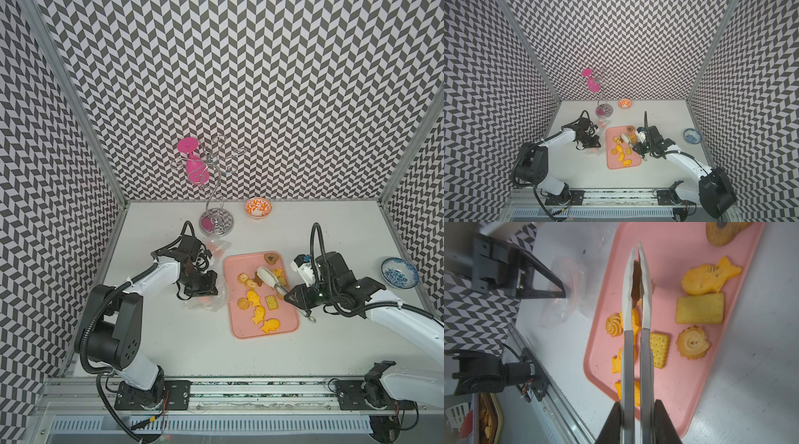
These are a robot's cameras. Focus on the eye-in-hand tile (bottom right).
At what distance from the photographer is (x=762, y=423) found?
130 millimetres

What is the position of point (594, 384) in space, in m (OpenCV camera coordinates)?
(-0.065, 0.087, 0.241)

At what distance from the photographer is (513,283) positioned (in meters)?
0.188

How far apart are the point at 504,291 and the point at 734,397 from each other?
33.9cm

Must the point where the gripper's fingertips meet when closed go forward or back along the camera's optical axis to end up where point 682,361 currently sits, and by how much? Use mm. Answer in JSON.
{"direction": "forward", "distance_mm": 76}

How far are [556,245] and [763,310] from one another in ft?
1.641

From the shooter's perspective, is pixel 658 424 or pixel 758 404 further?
pixel 758 404

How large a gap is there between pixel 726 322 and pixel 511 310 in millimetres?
767

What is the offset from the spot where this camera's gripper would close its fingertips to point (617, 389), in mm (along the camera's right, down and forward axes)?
(-22, 33, 121)

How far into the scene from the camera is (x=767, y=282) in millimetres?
136

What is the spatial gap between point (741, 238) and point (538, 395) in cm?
52.7

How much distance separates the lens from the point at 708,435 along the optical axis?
0.495ft

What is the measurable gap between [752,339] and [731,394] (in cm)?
6.4

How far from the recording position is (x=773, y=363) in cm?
13.0

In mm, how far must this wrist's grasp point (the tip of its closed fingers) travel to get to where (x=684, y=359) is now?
107

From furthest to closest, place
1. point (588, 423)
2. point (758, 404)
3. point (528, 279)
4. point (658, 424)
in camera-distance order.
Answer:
point (588, 423)
point (528, 279)
point (758, 404)
point (658, 424)

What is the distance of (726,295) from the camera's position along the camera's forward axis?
14.9cm

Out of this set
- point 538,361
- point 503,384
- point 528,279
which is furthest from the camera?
point 538,361

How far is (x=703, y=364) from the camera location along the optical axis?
15.7 cm

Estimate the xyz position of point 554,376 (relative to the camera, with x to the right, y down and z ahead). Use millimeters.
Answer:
(-193, 100, 331)

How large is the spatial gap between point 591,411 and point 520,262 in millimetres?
272

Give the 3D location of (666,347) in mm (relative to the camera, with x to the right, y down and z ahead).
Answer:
(56, 15, 178)

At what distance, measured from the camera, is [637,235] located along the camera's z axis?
22.8cm

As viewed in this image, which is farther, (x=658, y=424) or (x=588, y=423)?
(x=588, y=423)

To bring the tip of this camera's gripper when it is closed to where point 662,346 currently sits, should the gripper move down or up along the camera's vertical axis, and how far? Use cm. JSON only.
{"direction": "up", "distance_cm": 3.7}

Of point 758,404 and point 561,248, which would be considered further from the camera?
point 561,248

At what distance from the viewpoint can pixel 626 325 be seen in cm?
8.9
